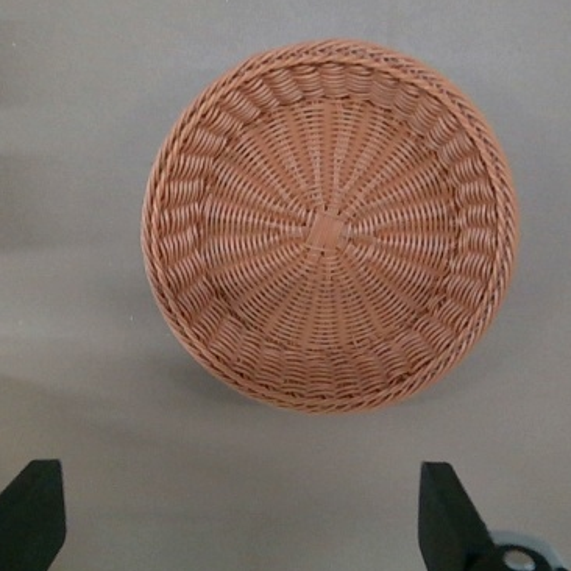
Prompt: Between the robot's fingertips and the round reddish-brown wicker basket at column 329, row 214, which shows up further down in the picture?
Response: the robot's fingertips

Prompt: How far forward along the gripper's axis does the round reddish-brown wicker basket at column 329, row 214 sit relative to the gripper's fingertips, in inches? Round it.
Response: 14in

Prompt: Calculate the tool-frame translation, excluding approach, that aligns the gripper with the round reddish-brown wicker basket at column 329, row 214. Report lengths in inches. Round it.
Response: right 2in, then up 2in

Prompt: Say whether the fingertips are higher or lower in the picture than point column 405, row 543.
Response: higher

